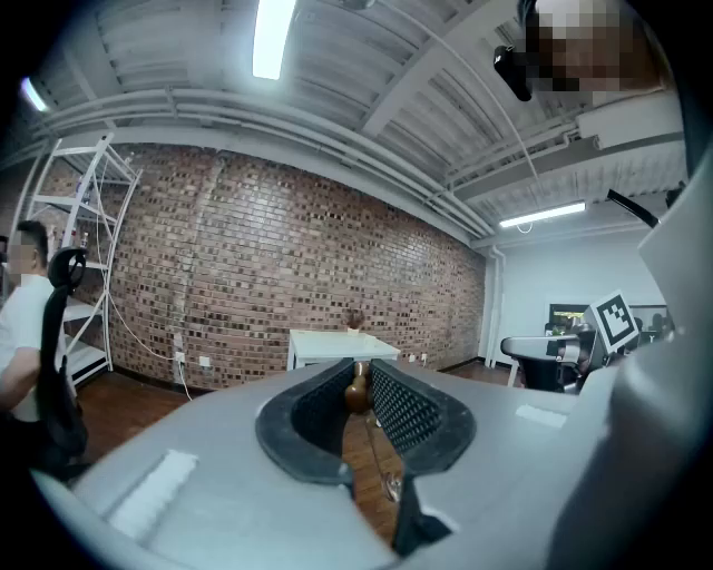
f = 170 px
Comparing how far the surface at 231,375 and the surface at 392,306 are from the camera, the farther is the surface at 392,306.
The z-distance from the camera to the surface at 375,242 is 1.9 meters.
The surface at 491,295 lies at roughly 3.1 meters from the camera.
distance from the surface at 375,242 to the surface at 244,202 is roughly 1.4 meters
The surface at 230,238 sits 1.2 meters from the camera.
